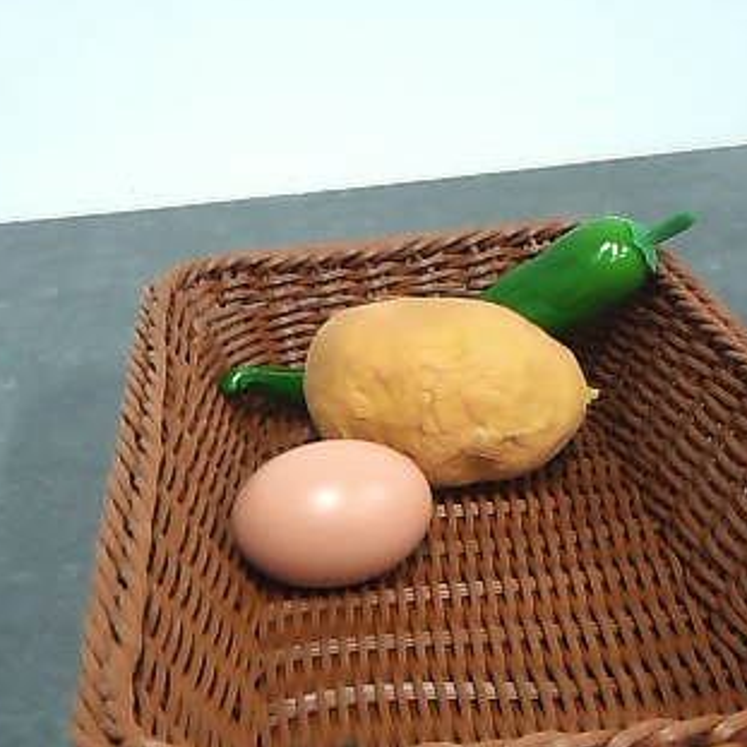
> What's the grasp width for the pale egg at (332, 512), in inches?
The pale egg at (332, 512): about 2.3 inches.
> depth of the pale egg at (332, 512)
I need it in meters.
0.309 meters from the camera.
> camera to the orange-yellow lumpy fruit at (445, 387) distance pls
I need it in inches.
The depth is 13.2 inches.
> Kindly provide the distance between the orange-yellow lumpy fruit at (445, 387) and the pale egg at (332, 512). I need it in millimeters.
Estimated: 59 millimeters.
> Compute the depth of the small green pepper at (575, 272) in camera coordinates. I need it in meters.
The camera is 0.386 meters from the small green pepper at (575, 272).
